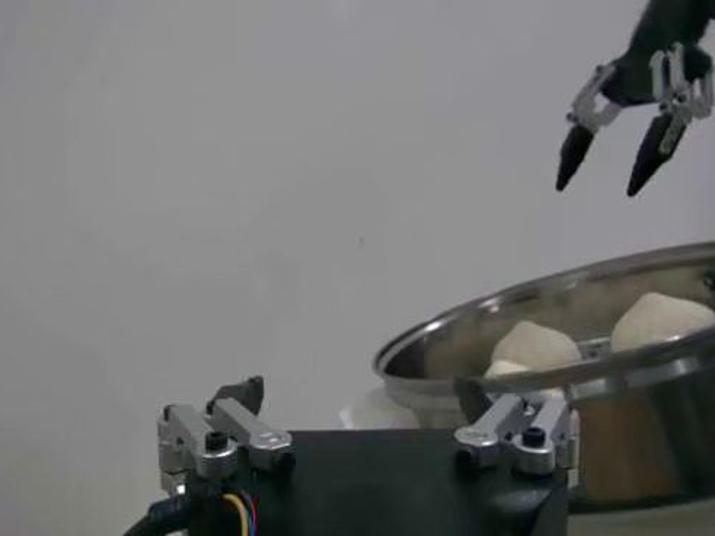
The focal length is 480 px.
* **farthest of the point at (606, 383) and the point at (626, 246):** the point at (626, 246)
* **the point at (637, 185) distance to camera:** 37.8cm
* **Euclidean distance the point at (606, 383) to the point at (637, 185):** 21.9cm
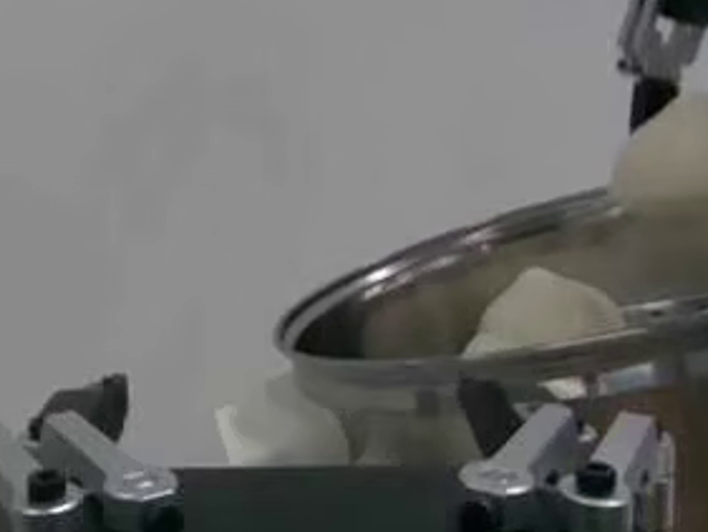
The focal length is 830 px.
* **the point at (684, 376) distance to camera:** 24.2cm
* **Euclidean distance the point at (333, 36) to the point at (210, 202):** 16.9cm
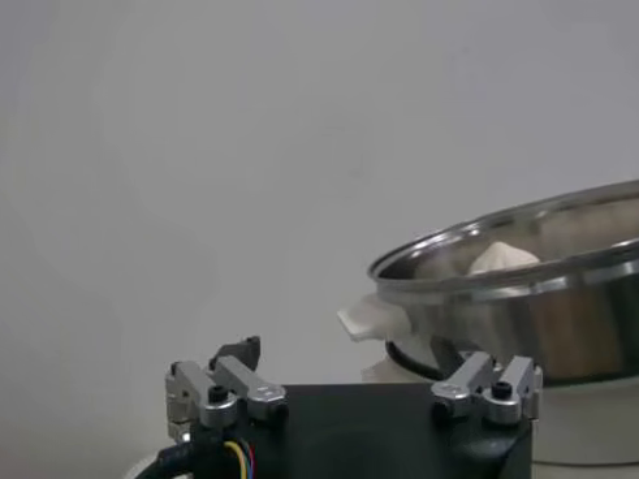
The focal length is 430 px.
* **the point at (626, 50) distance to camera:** 68.8cm
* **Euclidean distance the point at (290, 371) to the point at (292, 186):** 29.5cm
